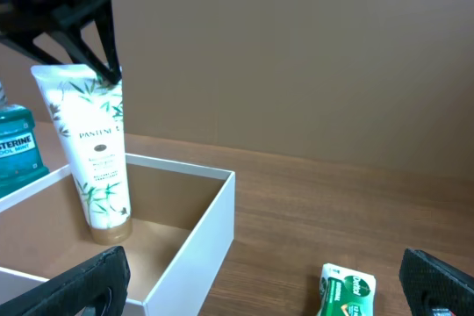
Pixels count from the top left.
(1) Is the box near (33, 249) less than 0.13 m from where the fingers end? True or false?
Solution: false
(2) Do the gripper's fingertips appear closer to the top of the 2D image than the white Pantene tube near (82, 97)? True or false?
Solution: false
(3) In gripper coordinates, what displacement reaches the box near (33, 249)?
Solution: 0.244 m to the left, then 0.135 m down, then 0.149 m forward
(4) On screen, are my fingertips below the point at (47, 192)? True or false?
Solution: true
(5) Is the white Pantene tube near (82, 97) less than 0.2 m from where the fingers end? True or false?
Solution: false
